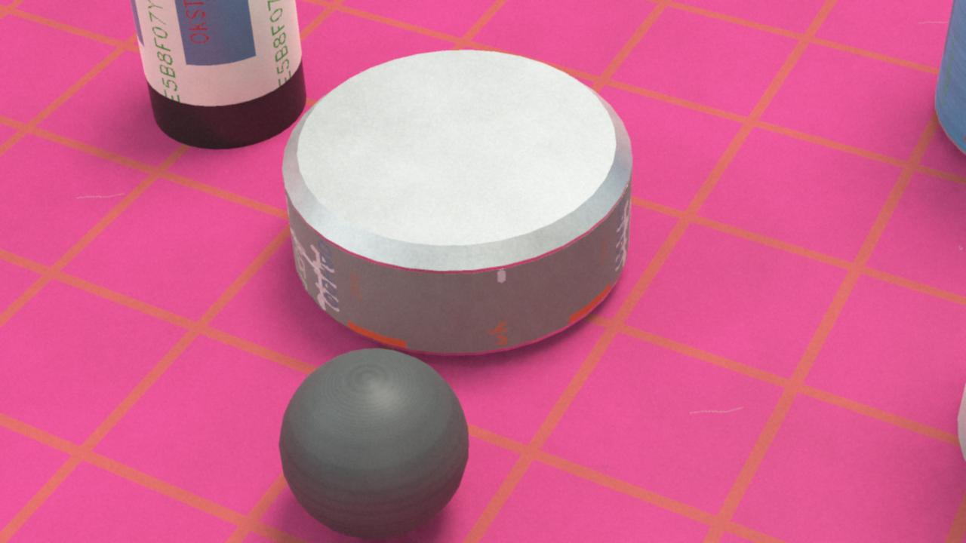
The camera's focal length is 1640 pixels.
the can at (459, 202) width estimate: 81 millimeters
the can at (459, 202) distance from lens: 379 millimeters
